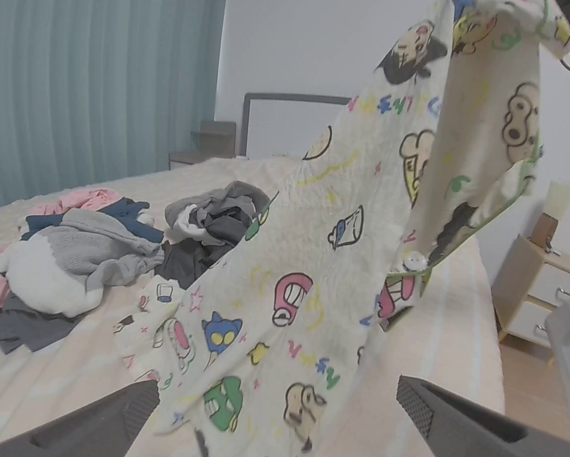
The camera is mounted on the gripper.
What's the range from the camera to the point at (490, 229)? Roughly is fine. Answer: It's 46 in away.
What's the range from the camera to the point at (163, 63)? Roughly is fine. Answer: It's 52 in away.
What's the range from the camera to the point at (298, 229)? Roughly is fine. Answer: It's 7 in away.
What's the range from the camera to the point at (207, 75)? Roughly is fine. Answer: It's 64 in away.
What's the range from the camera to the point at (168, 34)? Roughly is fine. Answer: It's 50 in away.
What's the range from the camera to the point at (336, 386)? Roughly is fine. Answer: It's 5 in away.
